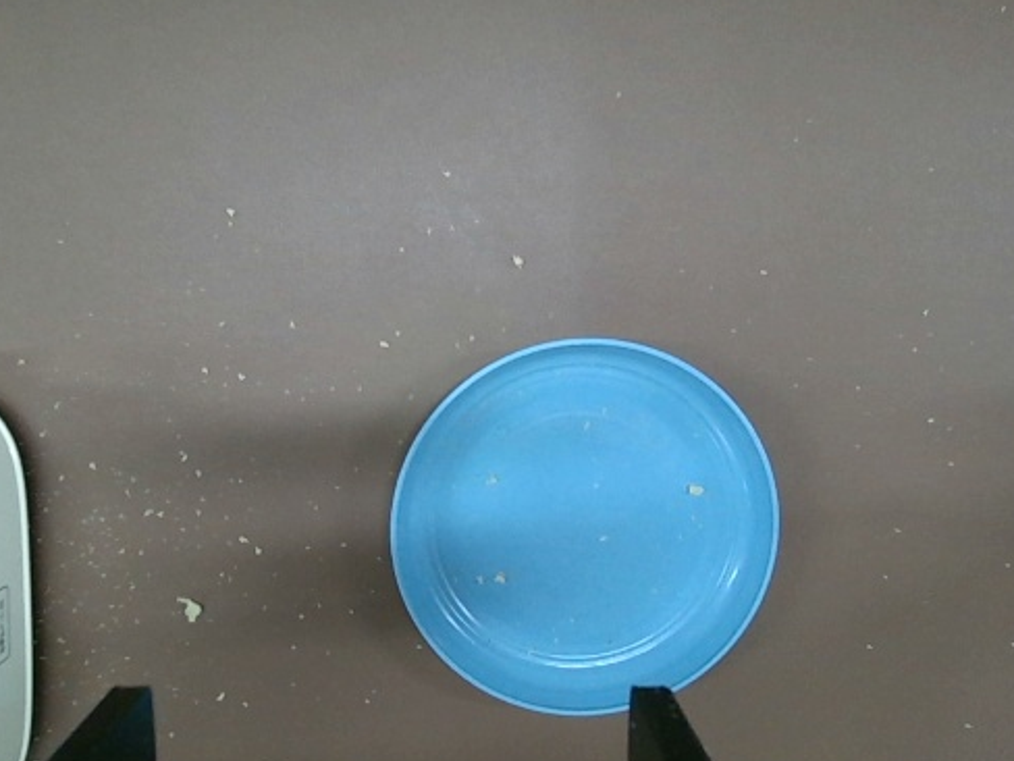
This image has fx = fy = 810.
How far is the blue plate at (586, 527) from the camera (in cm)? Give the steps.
Physical size ≈ 19.9 cm
Edge pixels: (404, 597), (766, 454)
Apparent size = sqrt((766 - 404)^2 + (597 - 454)^2) = 389 px
Distance from the camera = focal length * physical size / apparent size = 810 * 19.9 / 389 = 41.4 cm
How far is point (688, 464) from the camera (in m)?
0.424
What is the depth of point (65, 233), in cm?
40.9
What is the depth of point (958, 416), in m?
0.435
